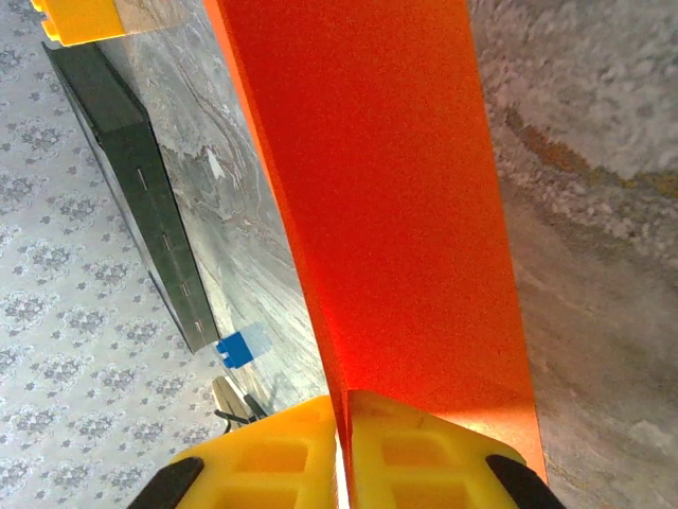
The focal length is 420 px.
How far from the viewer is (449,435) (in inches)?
2.74

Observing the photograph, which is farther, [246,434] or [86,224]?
[86,224]

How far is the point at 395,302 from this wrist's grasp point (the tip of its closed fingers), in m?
0.029

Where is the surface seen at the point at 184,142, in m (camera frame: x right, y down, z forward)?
(-0.100, -0.072, 0.265)

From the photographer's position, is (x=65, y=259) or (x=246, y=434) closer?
(x=246, y=434)

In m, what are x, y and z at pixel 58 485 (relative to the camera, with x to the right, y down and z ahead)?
(-0.463, 0.378, 0.673)

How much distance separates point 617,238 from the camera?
0.060 m

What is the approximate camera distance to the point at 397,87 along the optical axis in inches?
3.14

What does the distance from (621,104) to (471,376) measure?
6.7cm

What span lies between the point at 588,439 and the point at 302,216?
8.2 cm

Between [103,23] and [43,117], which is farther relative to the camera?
[43,117]

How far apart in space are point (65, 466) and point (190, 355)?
25.5 centimetres

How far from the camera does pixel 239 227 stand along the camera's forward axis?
0.779 feet

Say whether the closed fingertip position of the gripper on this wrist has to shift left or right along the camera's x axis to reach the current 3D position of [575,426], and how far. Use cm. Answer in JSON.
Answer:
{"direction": "right", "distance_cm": 4.7}

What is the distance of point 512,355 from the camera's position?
0.089 meters

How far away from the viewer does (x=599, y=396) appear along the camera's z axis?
7.5 centimetres

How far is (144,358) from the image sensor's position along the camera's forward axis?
72.1cm

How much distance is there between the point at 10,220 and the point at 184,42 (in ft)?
1.995

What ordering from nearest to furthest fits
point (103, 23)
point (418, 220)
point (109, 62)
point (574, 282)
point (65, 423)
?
point (574, 282), point (418, 220), point (103, 23), point (109, 62), point (65, 423)

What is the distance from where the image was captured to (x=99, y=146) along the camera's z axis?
1.101 feet

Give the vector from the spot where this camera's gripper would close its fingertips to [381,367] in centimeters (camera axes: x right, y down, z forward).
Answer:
(1.1, -0.3, 2.5)

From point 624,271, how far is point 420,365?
0.058 meters

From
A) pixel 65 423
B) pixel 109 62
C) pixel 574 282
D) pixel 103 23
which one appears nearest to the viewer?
pixel 574 282

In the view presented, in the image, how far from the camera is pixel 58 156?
2.089 feet

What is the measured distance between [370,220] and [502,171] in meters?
0.035

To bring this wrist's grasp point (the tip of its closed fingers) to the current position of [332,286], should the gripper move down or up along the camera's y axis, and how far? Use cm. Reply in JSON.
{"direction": "up", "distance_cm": 2.7}

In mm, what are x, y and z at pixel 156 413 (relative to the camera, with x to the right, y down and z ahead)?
(-331, 284, 738)
